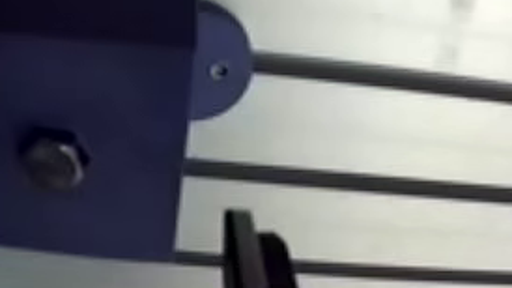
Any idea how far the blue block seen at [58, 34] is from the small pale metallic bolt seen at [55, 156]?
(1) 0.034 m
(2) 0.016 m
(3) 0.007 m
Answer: 1
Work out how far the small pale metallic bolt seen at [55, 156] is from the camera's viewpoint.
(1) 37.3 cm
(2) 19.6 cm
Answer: 2
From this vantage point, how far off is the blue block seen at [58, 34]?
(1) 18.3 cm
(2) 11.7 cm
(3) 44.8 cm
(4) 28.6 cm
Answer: 1
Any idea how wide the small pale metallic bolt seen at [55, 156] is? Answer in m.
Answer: 0.019 m
